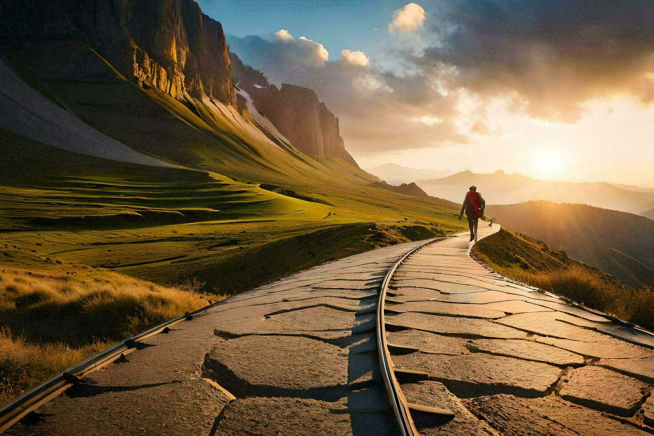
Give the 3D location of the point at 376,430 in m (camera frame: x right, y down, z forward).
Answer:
(0.35, 1.48, 2.66)

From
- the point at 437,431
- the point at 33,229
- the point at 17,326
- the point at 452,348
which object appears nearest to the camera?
the point at 437,431

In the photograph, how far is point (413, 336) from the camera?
4.83 meters

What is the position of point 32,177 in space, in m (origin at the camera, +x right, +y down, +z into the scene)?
(-48.08, -6.58, 62.25)

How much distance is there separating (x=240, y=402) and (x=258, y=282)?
47.8 feet

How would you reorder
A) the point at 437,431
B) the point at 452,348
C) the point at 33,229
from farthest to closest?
the point at 33,229 > the point at 452,348 > the point at 437,431

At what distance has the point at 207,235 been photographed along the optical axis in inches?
1190

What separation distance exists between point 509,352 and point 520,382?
83cm

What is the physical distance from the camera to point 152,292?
34.7 feet

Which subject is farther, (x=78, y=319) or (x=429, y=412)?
(x=78, y=319)

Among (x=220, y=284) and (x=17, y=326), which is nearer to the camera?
(x=17, y=326)

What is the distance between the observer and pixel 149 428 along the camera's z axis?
2.84 metres

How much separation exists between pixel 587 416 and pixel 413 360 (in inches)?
60.1

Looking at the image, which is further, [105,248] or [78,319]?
[105,248]

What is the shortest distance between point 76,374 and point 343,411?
263 centimetres

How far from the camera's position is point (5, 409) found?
9.48 ft

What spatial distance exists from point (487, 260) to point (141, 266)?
18.4 m

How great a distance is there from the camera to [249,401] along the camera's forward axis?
3223mm

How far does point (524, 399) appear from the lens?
3.15 meters

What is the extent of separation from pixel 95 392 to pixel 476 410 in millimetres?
3279

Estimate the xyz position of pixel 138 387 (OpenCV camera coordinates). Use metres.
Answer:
(-1.74, 1.56, 3.51)

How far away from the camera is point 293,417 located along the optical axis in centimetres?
293

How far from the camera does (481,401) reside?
3119 mm
